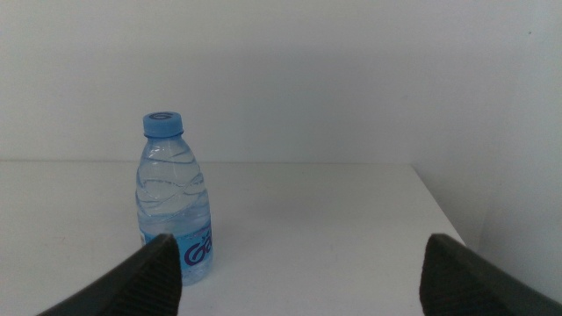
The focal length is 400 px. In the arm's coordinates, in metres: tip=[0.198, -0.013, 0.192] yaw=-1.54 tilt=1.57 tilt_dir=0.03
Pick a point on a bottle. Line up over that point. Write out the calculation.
Bottle: at (172, 197)
Where the gripper would land: below the picture
Offset right in the picture ≈ -0.100 m
Offset up in the picture ≈ 0.209 m
Picture right, in the arm's axes = (cos(yaw), sin(yaw)) = (cos(-1.54), sin(-1.54)) = (0.031, -1.000)
Picture up, in the arm's axes = (-sin(yaw), cos(yaw)) = (1.000, 0.031)
Move = offset right × picture right + offset up × picture up = -0.100 × (0.031, -1.000) + 0.209 × (1.000, 0.031) = (0.206, 0.106) m
Goal = tip + move = (0.198, -0.013) + (0.206, 0.106) = (0.404, 0.093) m
Distance to move = √(0.206² + 0.106²) = 0.232 m
Lined up before moving (within 0.02 m)? 0.232 ≥ 0.02, so no
